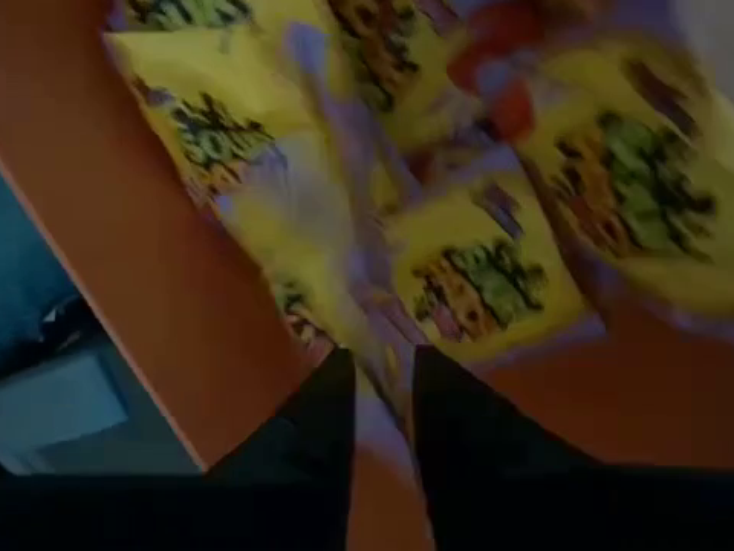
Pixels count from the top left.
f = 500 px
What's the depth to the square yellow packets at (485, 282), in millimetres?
160 millimetres or so.
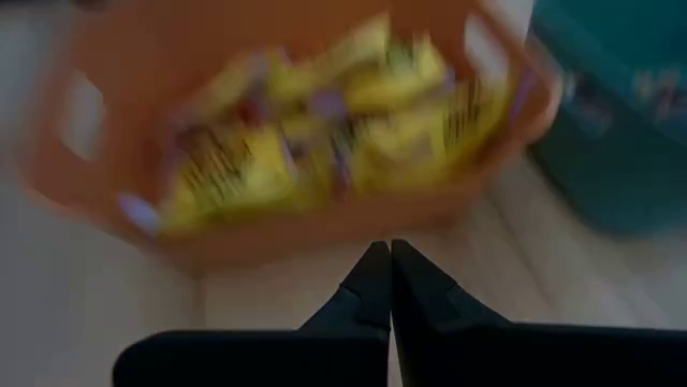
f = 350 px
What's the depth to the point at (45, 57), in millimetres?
299 millimetres or so.
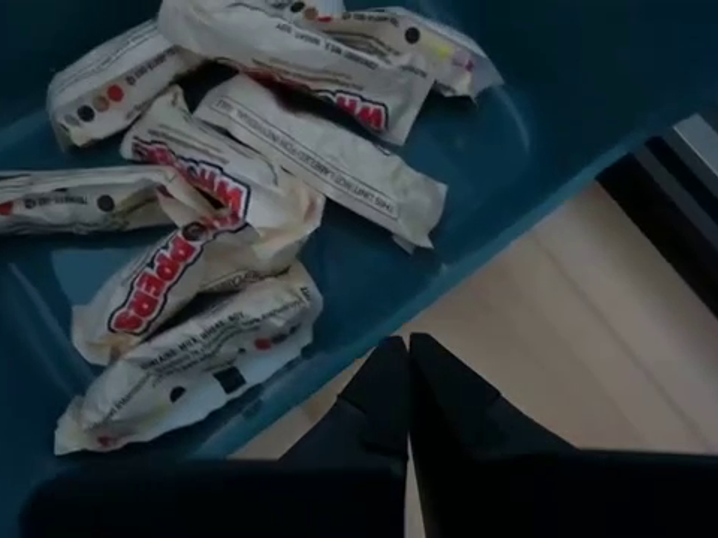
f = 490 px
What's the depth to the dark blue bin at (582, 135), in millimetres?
155 millimetres or so.
